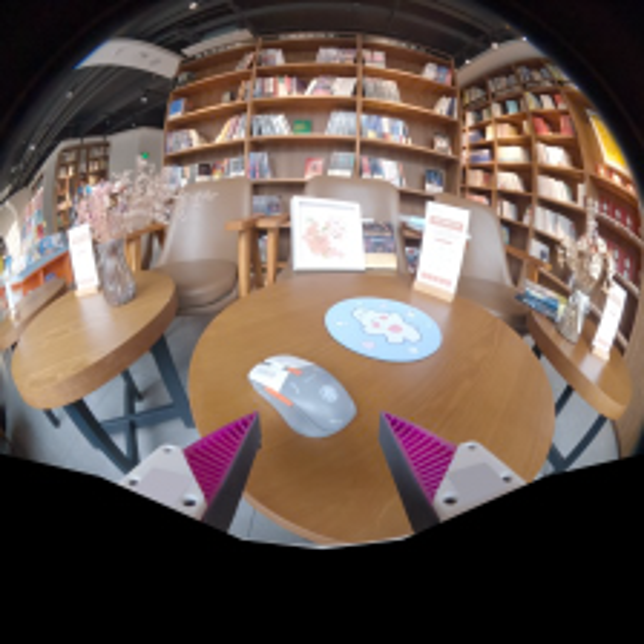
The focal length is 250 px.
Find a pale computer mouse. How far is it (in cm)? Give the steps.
Position in the image: (306, 395)
Edge pixels: (283, 414), (325, 371)
Apparent size = sqrt((325 - 283)^2 + (414 - 371)^2) = 60 px
True size ≈ 6.2 cm
Distance from the camera = focal length * true size / apparent size = 250 * 6.2 / 60 = 25.8 cm
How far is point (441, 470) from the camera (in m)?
0.082
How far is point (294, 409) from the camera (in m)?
0.234
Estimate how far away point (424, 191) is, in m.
1.779
